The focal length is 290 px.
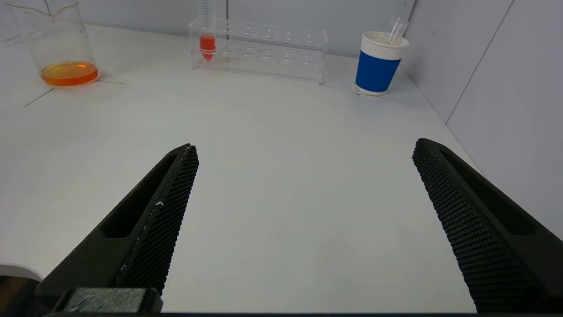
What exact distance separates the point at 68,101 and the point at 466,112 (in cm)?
55.4

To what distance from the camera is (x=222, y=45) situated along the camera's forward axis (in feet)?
1.715

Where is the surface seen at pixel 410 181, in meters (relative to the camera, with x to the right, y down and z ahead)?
(0.148, 0.022, 0.334)

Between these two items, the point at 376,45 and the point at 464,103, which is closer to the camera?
the point at 464,103

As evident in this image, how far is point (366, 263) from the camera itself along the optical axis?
9.55 inches

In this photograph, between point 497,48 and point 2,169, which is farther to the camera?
point 497,48

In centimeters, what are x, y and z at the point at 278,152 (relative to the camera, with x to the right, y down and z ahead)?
(-0.6, -1.2, 34.9)

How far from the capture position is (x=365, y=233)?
0.267 m

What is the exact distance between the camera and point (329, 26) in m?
0.639

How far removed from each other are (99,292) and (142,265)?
1.5 cm

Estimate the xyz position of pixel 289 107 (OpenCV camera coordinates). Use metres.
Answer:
(0.009, -0.084, 0.439)

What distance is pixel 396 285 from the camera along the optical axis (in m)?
0.229

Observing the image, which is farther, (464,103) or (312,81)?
(312,81)

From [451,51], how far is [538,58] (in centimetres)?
17.7

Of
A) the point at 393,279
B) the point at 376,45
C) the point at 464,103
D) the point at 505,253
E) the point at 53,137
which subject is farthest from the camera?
the point at 376,45

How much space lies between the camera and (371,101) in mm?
490

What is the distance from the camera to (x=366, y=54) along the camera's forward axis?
468 millimetres

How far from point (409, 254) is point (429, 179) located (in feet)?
0.546

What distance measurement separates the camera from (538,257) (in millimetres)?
70

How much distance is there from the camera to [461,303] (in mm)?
222

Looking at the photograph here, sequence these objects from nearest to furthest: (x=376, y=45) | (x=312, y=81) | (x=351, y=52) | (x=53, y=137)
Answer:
(x=53, y=137) < (x=376, y=45) < (x=312, y=81) < (x=351, y=52)

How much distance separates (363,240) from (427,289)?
6.2 cm

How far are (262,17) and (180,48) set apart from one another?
19.5 cm
